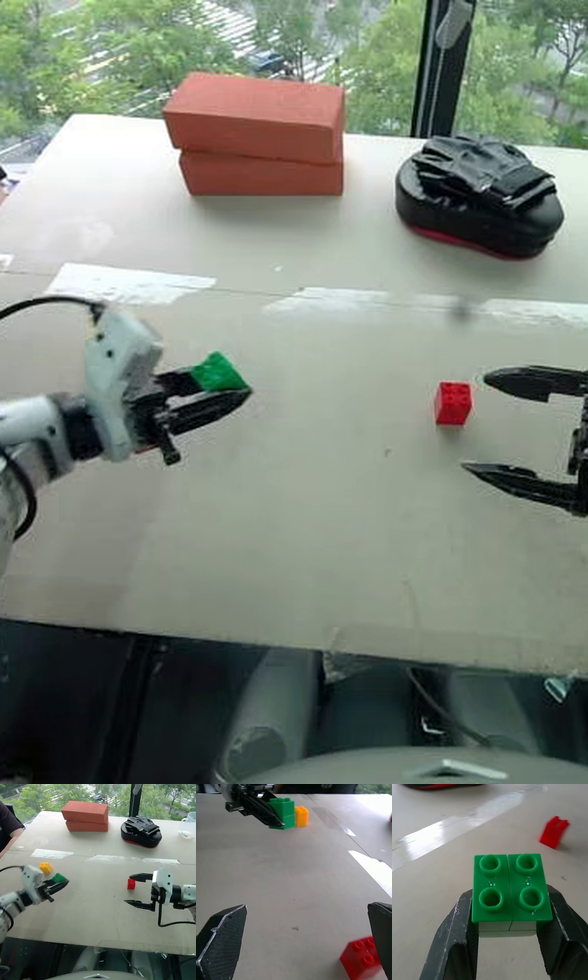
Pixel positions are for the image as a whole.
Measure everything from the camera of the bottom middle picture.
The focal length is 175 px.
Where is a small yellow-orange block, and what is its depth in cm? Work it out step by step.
Position in the image: (302, 816)
Opposite edges: (301, 805), (301, 826)
Span in pixels = 826 - 805 = 21 px
Physical span: about 5.0 cm
Depth = focal length * physical span / span in pixels = 175 * 5.0 / 21 = 41.7 cm
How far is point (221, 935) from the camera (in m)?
0.069
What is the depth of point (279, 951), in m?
0.202
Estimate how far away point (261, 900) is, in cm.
25.6
